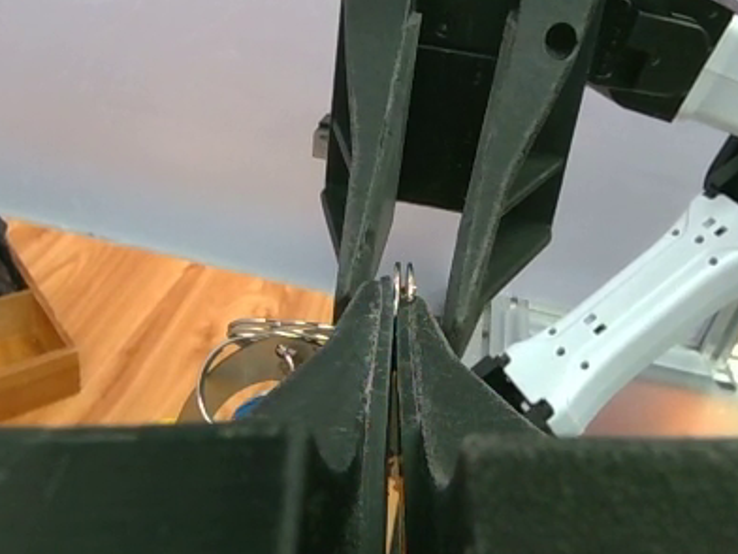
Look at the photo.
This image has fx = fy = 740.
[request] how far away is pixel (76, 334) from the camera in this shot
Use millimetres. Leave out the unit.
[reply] 679
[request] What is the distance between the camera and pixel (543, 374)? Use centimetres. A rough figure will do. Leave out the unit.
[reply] 48
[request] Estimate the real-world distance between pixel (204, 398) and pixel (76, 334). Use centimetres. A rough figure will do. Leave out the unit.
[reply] 15
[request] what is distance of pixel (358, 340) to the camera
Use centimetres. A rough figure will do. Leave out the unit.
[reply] 11
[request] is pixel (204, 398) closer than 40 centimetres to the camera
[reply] no
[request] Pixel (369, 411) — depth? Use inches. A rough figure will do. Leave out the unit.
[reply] 3
